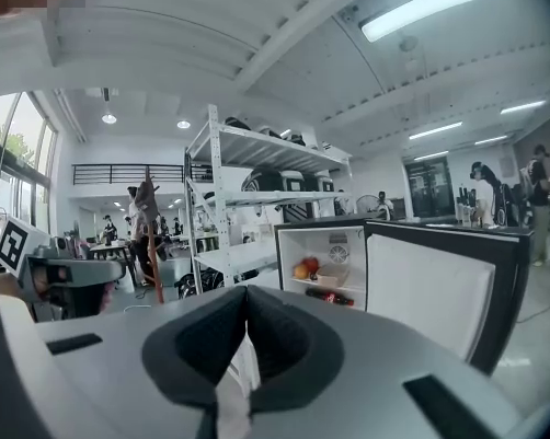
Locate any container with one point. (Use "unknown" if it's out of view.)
x=331, y=278
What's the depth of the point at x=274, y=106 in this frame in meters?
Approximately 2.078 metres
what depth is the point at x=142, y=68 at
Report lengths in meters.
Approximately 0.871 metres
